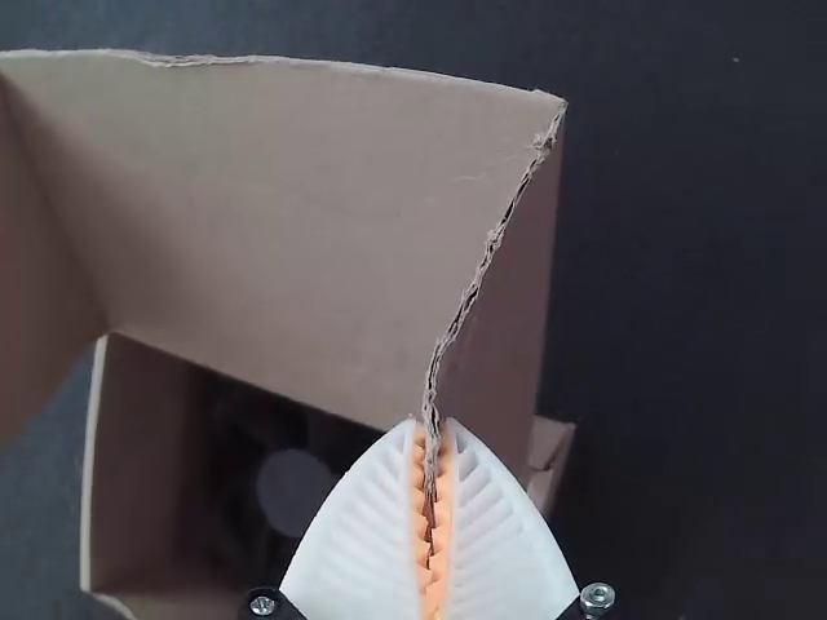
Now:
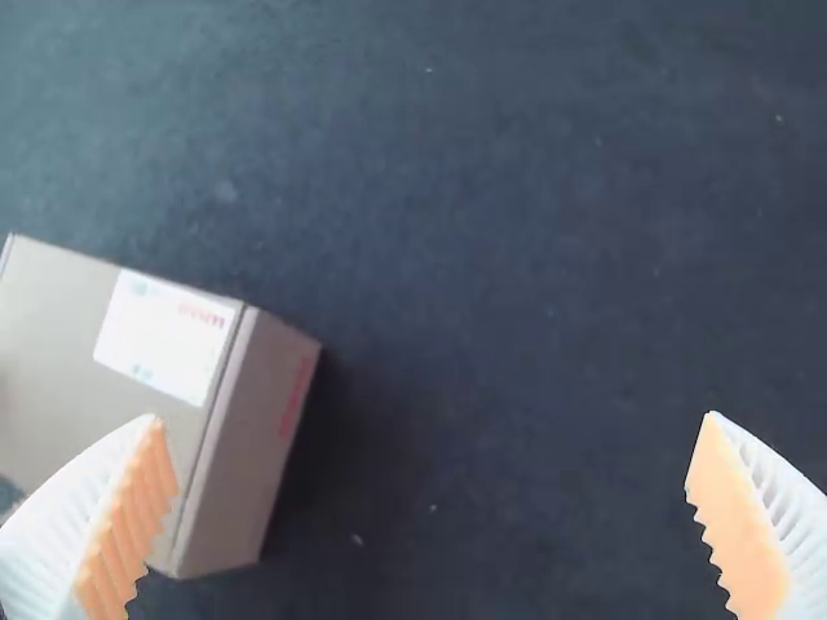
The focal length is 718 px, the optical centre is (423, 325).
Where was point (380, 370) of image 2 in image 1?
[651, 470]
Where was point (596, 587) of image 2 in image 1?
out of view
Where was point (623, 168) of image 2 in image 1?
out of view
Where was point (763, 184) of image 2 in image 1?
out of view
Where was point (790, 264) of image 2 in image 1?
out of view
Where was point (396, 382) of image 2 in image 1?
[667, 488]
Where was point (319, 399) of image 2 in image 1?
[569, 495]
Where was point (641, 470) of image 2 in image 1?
out of view
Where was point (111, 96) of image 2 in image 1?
out of view
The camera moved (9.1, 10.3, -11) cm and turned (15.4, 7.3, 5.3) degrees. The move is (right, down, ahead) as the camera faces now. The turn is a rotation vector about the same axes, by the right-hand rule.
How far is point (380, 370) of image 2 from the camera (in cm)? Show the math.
In image 1: (651, 470)
Lens distortion: too large to triangulate
Depth ~ 37.4 cm
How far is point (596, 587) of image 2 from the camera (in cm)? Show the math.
In image 1: out of view, so can't triangulate
Depth ~ 32.5 cm
